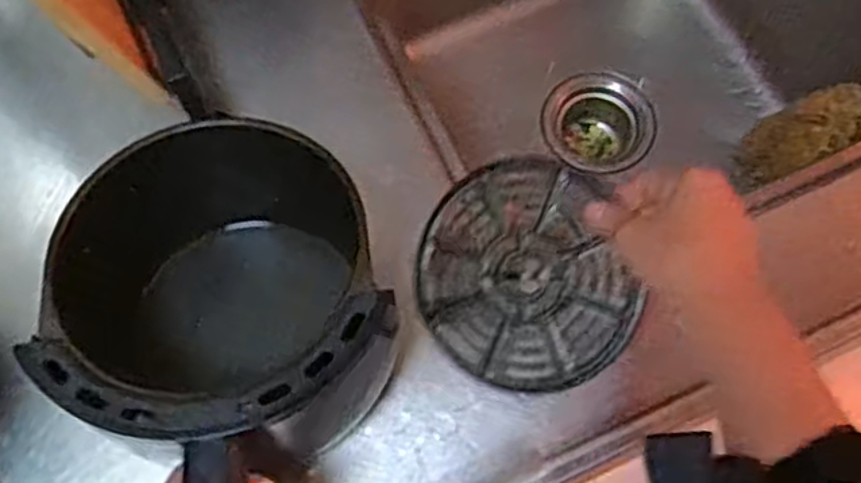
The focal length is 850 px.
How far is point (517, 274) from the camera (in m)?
0.522
